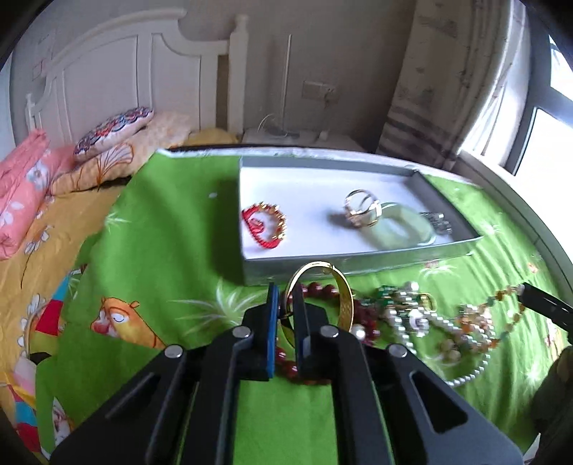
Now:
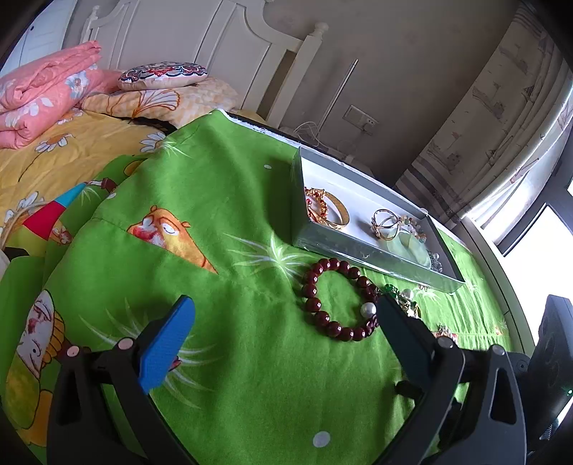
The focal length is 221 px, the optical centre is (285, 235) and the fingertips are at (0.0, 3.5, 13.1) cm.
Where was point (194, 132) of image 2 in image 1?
[134, 190]
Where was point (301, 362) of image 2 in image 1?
[277, 421]
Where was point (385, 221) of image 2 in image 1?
[362, 205]
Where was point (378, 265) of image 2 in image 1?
[362, 267]
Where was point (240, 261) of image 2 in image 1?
[190, 328]
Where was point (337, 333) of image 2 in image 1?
[314, 378]
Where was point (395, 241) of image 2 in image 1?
[380, 224]
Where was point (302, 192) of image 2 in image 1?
[239, 219]
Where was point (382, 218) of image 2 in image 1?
[357, 201]
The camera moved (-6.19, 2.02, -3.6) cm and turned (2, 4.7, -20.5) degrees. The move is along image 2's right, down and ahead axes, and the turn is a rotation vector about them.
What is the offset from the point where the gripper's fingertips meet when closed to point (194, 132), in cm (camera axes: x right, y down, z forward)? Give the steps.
Same point in image 1: (134, 190)
Lens distortion: too large to triangulate
Estimated depth ~ 26.0 cm
Right of the camera ~ -12.5 cm
Down from the camera ~ -14.0 cm
From the fingertips = (right, down, depth) - fingertips = (-12.5, -14.0, 26.0) - (0.0, 3.5, 13.1) = (-12.5, -17.5, 12.9) cm
Is that point where the fingertips would close? no
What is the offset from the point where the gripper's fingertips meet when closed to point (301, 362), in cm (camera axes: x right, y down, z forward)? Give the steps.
Same point in image 1: (277, 421)
Lens distortion: too large to triangulate
Estimated depth ~ 12.5 cm
Right of the camera ~ 1.0 cm
Down from the camera ~ 8.2 cm
From the fingertips = (right, down, depth) - fingertips = (1.0, 8.2, 12.5) - (0.0, 3.5, 13.1) = (1.0, 4.7, -0.6) cm
Is that point where the fingertips would close? no
